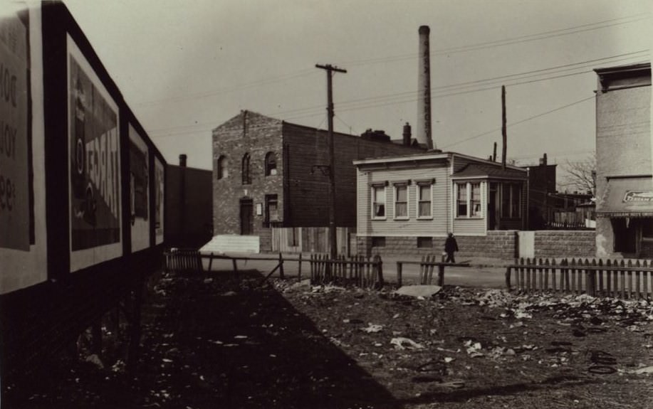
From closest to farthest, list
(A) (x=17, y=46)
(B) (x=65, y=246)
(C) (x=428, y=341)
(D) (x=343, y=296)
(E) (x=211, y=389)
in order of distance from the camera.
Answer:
(A) (x=17, y=46) < (B) (x=65, y=246) < (E) (x=211, y=389) < (C) (x=428, y=341) < (D) (x=343, y=296)

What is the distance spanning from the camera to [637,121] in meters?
23.2

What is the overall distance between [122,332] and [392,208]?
2275cm

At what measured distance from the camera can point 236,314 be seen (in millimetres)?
13312

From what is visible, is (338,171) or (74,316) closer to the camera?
(74,316)

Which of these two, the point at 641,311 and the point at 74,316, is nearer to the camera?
the point at 74,316

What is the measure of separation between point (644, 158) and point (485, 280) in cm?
994

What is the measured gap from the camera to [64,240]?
324cm

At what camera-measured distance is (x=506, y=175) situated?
30.2 m

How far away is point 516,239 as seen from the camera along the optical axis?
27.1 metres

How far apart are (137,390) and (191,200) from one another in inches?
1603

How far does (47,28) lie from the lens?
2.98m

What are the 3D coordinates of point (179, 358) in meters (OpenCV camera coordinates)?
(-2.20, 2.30, 8.60)

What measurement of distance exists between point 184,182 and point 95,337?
38.8 meters

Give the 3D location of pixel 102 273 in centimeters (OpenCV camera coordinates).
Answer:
(-188, 58, 484)

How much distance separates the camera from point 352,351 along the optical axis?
355 inches

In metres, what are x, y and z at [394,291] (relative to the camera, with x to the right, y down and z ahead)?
(1.84, 2.37, 15.72)

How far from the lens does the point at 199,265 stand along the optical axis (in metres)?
22.8

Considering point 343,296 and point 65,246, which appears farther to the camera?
point 343,296

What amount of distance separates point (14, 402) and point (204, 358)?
10.5ft

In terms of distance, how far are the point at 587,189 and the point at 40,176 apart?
76271 millimetres

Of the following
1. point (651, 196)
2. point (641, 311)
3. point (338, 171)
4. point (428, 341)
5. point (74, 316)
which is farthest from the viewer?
point (338, 171)

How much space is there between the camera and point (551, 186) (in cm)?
6309
